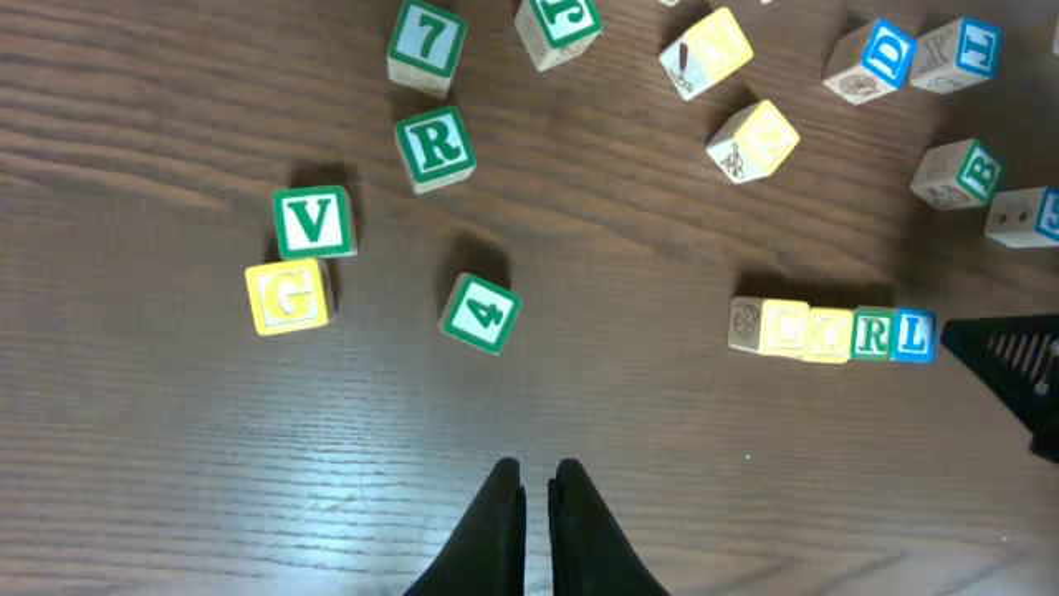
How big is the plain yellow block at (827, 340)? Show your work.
Actual span ≈ 3.0 cm
Endpoints: (826, 363), (830, 310)
Span in pixels = sqrt((830 - 826)^2 + (363 - 310)^2) = 53 px
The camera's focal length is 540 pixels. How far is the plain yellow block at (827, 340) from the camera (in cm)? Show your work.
Depth = focal length * actual span / span in pixels = 540 * 3.0 / 53 = 30.6 cm
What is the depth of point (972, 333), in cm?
29.6
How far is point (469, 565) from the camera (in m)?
0.06
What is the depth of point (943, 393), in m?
0.36
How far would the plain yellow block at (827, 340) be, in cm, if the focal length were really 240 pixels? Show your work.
Depth = focal length * actual span / span in pixels = 240 * 3.0 / 53 = 13.6 cm
